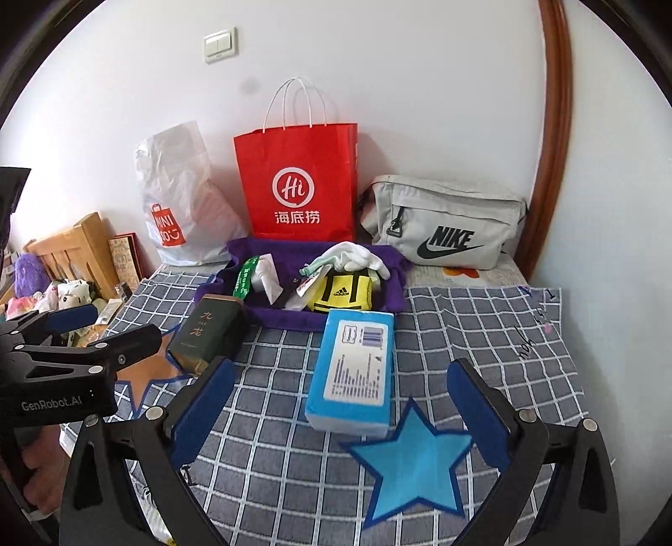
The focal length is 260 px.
Who's closer to the camera, the point at (481, 203) or the blue star @ (414, 462)?
the blue star @ (414, 462)
Farther one, the point at (215, 177) or the blue tissue pack @ (357, 361)?
the point at (215, 177)
Between the blue star @ (414, 462) and the blue tissue pack @ (357, 361), what's the distance? No need to be exact. Write numbers in words.
fourteen centimetres
From this vantage point, how far off is the point at (415, 452)? No need to be exact. Write numbers in words.
twenty-five centimetres
i need the depth for the point at (404, 344)
No need to be exact. Write numbers in words.
thirty-eight centimetres
Estimate depth: the point at (374, 309). No need to be exact. Write numbers in words.
forty centimetres
Estimate the distance from the camera to the point at (403, 344). No need to be exact. Write numbers in words.
thirty-eight centimetres
